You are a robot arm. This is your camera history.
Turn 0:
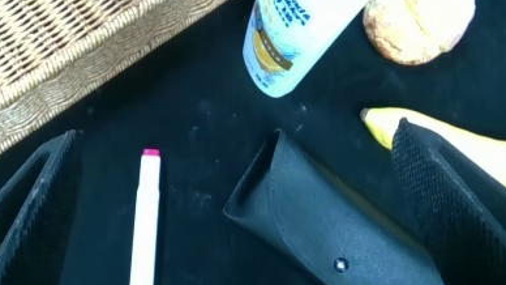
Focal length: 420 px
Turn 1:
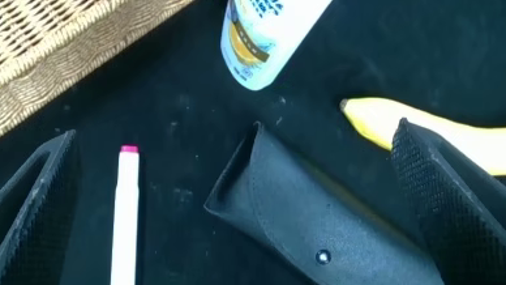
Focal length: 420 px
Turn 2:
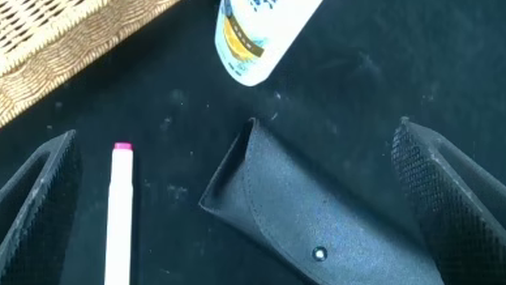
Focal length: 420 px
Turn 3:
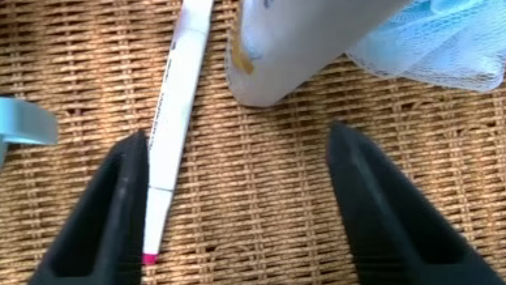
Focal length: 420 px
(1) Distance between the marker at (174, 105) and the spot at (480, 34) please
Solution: roughly 136 mm
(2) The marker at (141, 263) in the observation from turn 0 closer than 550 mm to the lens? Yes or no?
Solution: Yes
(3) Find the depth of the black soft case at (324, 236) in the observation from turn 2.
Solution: 276 mm from the camera.
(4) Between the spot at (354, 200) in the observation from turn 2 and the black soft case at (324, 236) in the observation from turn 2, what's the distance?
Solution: Approximately 36 mm.
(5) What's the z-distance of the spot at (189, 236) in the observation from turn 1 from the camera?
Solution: It's roughly 294 mm from the lens.
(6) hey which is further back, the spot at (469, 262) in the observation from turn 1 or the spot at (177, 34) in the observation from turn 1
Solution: The spot at (177, 34) in the observation from turn 1 sits farther back.
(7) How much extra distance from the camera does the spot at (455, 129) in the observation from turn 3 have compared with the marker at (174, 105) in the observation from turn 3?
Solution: It's 34 mm deeper.
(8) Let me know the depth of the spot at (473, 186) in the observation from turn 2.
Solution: The camera is 99 mm from the spot at (473, 186) in the observation from turn 2.
